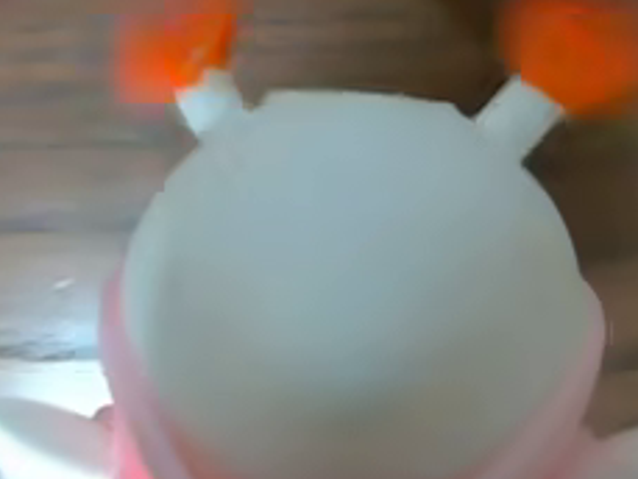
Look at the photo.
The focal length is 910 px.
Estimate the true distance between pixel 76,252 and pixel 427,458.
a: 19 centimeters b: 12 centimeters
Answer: b: 12 centimeters
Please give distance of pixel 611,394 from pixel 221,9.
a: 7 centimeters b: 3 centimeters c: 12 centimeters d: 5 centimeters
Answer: c: 12 centimeters
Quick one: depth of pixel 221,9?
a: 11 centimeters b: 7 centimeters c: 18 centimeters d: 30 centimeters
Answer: c: 18 centimeters
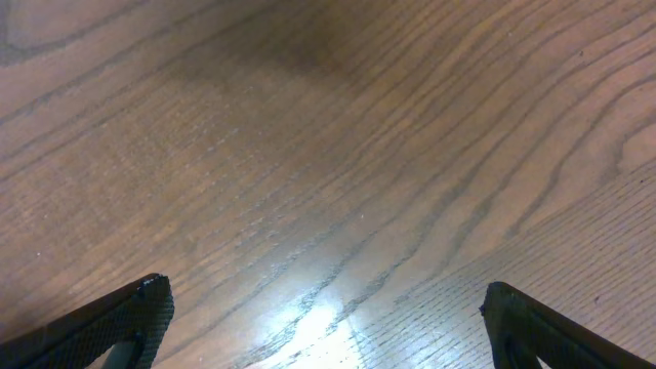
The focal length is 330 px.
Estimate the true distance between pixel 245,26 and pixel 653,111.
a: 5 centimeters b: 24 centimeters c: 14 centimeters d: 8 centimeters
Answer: b: 24 centimeters
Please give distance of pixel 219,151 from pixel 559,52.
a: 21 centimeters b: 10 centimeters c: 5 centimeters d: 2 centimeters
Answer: a: 21 centimeters
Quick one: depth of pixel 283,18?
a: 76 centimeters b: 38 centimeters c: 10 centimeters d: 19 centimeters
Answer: d: 19 centimeters
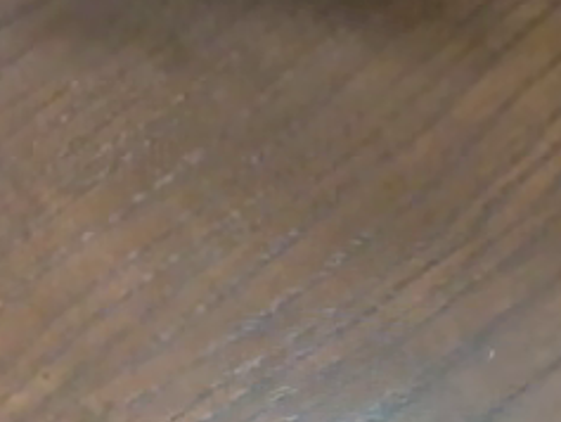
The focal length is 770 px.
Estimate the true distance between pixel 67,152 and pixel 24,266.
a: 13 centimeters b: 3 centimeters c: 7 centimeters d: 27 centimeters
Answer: b: 3 centimeters
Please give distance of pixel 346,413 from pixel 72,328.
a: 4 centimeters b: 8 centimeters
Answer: b: 8 centimeters
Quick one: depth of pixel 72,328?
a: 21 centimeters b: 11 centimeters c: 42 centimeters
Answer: a: 21 centimeters
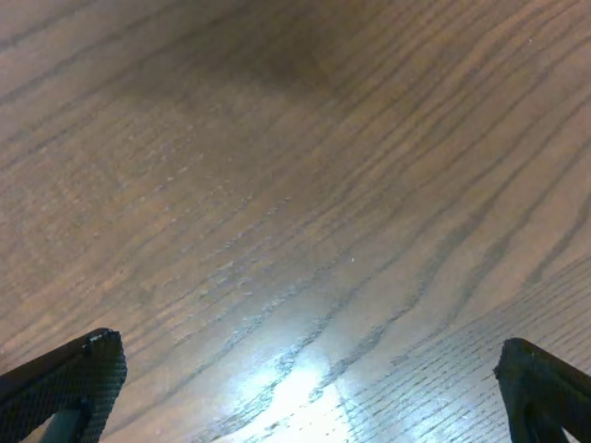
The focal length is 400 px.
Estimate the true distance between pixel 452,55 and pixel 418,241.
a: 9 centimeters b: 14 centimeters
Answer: a: 9 centimeters
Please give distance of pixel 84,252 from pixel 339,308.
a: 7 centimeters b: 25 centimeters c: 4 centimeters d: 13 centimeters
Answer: d: 13 centimeters
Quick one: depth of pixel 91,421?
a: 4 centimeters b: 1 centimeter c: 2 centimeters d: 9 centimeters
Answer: d: 9 centimeters
